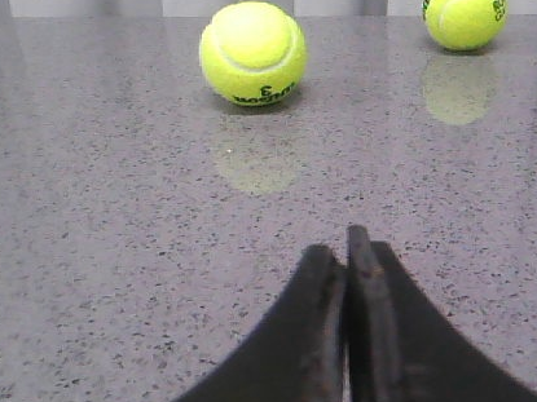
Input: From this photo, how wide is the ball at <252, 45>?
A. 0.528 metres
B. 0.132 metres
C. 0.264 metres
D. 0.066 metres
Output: D.
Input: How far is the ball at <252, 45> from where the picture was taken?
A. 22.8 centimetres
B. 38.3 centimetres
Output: B.
